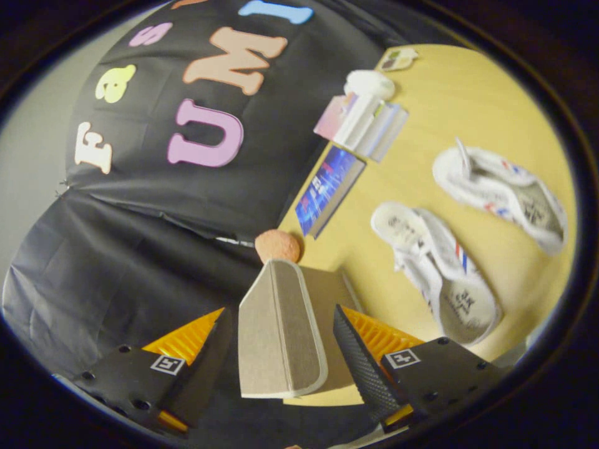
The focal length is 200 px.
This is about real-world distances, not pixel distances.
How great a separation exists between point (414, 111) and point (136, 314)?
1086 mm

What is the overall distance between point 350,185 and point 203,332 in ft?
1.563

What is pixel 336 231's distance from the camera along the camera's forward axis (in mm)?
494

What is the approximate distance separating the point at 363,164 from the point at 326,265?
0.299m

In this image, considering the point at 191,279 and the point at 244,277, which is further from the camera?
the point at 244,277

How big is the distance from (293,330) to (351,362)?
161mm

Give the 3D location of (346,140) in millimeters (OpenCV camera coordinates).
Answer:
(106, -213, 407)

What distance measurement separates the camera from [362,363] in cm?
7.5

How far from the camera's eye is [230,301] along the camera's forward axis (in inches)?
29.33

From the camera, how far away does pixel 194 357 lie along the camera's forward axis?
0.069 m

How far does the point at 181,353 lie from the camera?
0.226 ft

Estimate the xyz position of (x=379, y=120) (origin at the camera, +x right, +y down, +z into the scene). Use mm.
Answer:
(183, -265, 376)

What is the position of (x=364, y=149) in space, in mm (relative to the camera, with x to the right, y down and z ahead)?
(148, -192, 418)

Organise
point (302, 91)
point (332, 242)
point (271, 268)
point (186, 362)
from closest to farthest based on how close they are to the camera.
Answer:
1. point (186, 362)
2. point (271, 268)
3. point (332, 242)
4. point (302, 91)

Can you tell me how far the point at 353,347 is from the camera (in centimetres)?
9.1

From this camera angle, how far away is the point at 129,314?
464 mm

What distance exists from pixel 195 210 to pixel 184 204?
65mm

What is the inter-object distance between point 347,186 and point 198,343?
481 mm

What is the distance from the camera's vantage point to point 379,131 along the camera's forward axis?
0.391 metres

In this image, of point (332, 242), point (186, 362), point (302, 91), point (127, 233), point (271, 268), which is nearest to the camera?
point (186, 362)

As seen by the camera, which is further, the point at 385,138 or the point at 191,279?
the point at 191,279

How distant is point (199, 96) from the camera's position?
1.776ft

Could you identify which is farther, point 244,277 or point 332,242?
point 244,277
